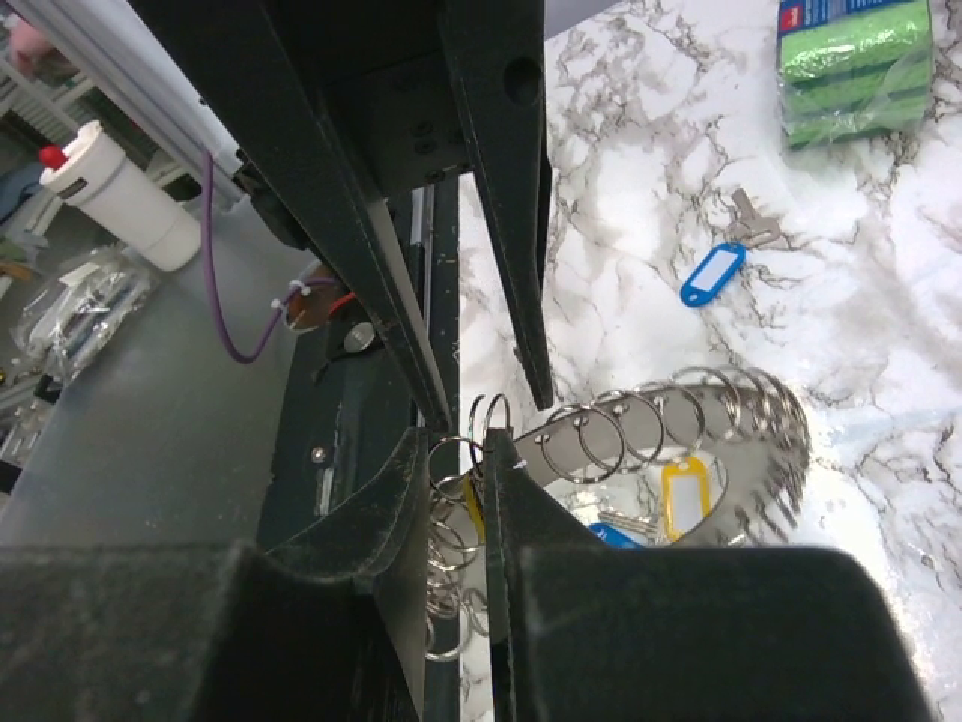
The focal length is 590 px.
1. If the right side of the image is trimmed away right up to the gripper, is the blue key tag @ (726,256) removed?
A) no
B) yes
B) yes
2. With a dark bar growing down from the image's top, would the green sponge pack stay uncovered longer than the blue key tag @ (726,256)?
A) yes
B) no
B) no
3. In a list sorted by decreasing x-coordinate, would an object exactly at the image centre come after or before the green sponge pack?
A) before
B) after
B) after
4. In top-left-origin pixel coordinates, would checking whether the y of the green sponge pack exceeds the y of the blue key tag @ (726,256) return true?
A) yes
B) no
B) no
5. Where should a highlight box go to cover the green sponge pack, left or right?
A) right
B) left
A) right
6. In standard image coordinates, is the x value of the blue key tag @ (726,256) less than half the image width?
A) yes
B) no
B) no
